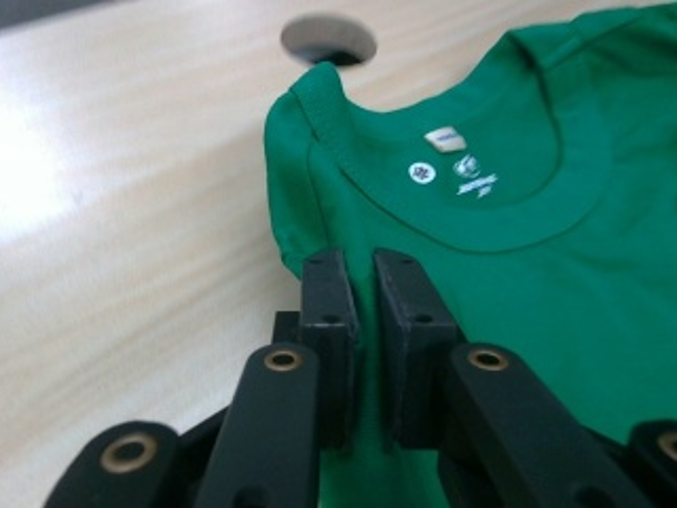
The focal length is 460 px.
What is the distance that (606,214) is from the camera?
182 millimetres

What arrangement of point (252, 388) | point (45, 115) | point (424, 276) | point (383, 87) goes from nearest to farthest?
point (252, 388)
point (424, 276)
point (45, 115)
point (383, 87)

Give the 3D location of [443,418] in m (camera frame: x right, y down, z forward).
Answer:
(0.017, 0.028, 0.078)

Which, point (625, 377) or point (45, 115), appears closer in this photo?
point (625, 377)

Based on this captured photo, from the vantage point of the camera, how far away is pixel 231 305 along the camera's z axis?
0.14m

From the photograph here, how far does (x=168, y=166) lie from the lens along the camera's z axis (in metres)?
0.17

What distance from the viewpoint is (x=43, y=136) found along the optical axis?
0.17 m

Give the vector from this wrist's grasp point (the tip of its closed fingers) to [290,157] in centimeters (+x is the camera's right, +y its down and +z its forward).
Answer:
(-1.8, -3.4, 1.2)

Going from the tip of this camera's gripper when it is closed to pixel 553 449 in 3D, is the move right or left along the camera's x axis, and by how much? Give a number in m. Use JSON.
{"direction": "right", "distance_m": 0.020}

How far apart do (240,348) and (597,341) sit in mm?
110

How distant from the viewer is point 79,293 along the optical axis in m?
0.14

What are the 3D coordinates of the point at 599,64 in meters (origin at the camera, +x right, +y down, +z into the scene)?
(0.117, -0.085, 0.210)

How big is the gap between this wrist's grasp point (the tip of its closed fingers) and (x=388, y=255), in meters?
0.01

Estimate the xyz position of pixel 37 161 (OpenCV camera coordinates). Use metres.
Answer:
(-0.114, -0.035, 0.168)

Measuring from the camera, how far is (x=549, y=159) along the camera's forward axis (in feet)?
0.64

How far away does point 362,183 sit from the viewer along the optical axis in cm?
15.8

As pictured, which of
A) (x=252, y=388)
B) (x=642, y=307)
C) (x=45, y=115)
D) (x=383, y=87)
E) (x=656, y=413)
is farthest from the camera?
(x=383, y=87)

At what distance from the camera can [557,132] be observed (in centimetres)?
20.1

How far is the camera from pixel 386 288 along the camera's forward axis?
3.66 inches

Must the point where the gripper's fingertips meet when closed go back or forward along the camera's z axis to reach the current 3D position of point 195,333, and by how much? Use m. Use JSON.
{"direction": "forward", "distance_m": 0.025}

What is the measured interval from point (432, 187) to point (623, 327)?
78 mm

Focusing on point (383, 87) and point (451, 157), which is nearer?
point (451, 157)

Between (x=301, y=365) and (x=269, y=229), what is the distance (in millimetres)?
100

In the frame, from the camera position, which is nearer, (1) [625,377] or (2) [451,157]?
(1) [625,377]

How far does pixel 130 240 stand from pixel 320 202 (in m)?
0.07

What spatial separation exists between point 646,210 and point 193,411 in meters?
0.18

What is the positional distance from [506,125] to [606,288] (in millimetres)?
79
